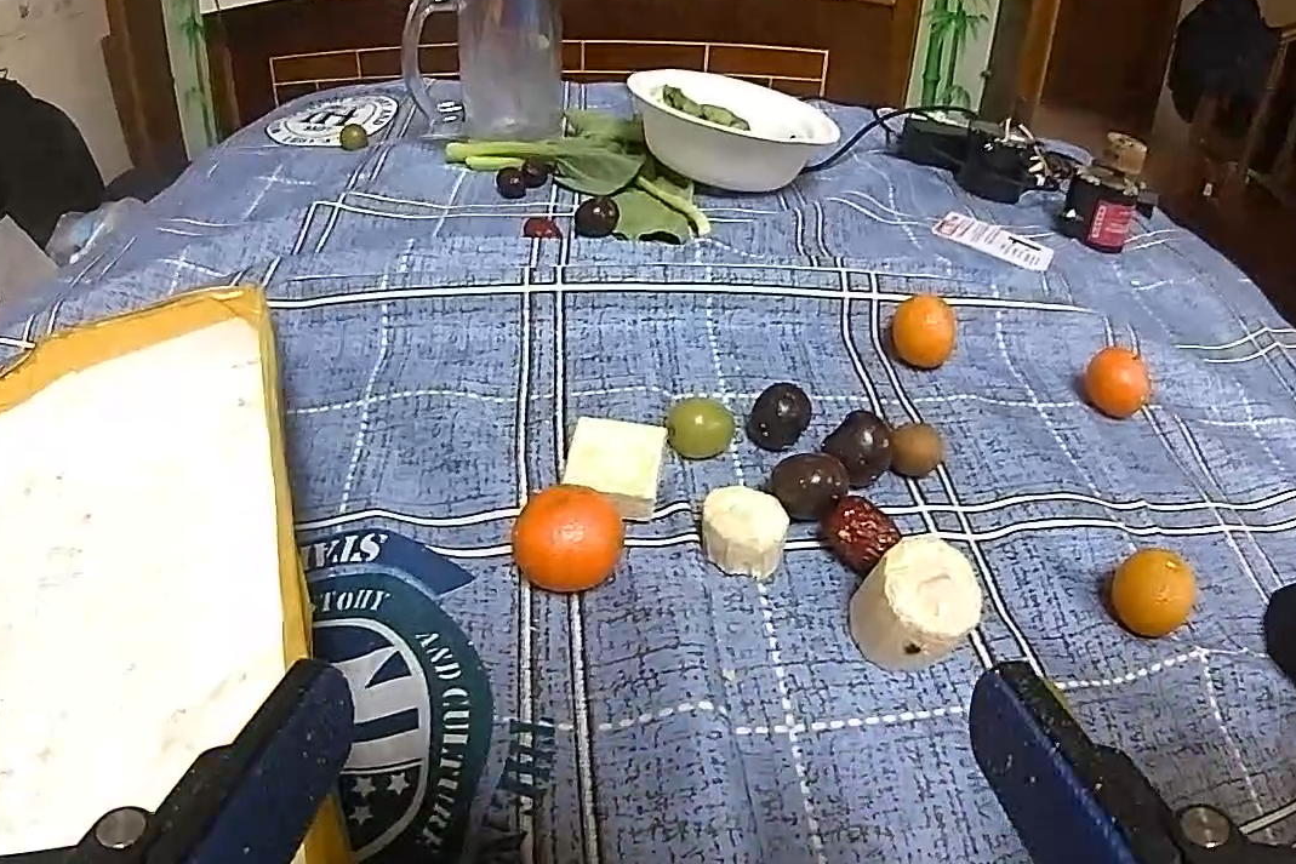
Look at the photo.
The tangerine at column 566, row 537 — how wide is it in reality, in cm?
~3.5 cm
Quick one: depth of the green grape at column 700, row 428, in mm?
~282 mm
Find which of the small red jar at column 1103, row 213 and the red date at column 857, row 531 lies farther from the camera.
the small red jar
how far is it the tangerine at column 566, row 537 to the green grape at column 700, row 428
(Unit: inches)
~3.1 in
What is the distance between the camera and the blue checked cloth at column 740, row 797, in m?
~0.182 m
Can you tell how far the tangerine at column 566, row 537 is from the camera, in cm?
~22.4 cm
